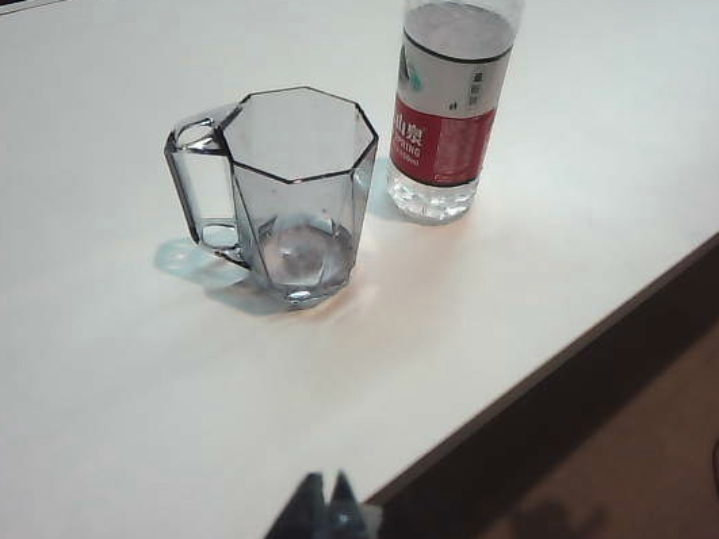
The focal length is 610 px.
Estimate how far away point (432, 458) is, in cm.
31.1
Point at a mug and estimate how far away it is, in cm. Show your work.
Position in the image: (301, 229)
Opposite edges: (171, 170), (365, 208)
Size in pixels = sqrt((365 - 171)^2 + (208 - 170)^2) = 198 px
True size ≈ 10.4 cm
Distance from the camera = focal length * true size / size in pixels = 610 * 10.4 / 198 = 32.0 cm
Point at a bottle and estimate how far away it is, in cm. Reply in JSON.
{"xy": [463, 0], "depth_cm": 31.5}
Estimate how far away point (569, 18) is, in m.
0.655
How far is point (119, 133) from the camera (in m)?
0.461
